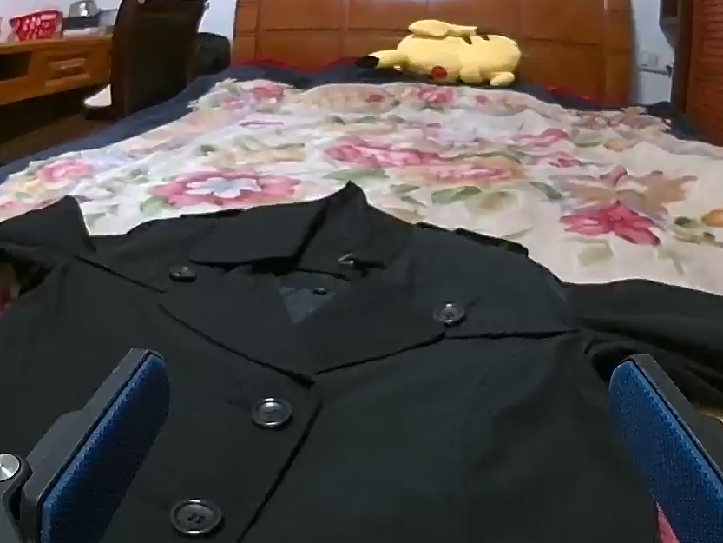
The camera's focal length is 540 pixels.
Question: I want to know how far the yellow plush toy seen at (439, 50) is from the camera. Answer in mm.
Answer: 1649 mm.

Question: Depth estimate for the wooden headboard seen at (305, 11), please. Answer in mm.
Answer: 1883 mm.

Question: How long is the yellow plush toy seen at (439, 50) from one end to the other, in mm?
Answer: 387 mm.

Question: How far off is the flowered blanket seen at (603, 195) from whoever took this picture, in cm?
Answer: 73.7 cm.

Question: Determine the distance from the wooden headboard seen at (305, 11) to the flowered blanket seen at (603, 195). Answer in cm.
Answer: 147.9 cm.

